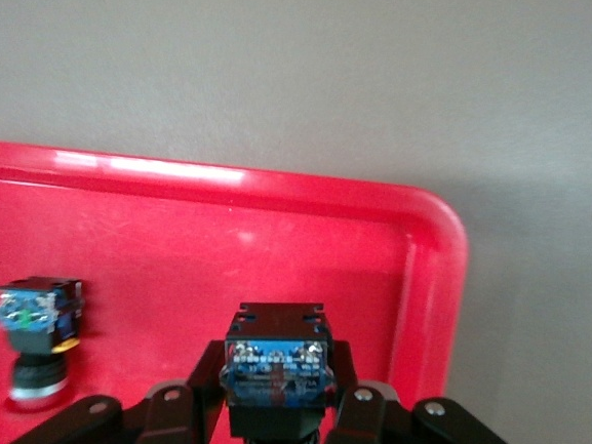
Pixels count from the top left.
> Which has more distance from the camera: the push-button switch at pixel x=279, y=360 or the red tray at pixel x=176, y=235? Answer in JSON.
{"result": "red tray"}
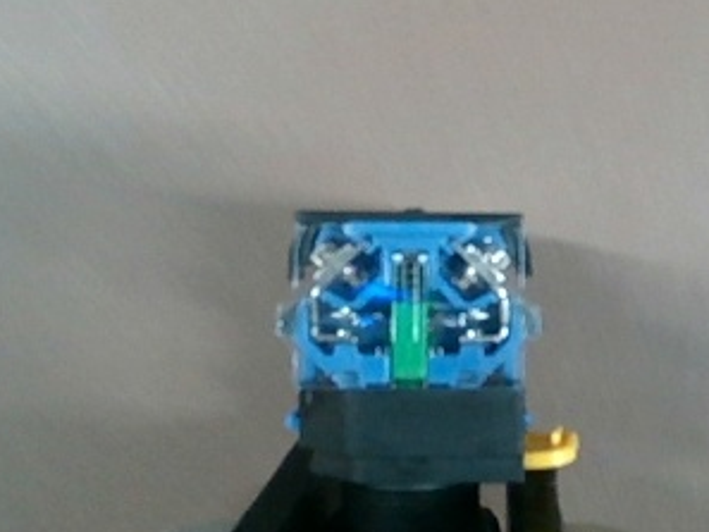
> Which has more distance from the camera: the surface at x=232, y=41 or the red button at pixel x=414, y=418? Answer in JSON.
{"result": "surface at x=232, y=41"}
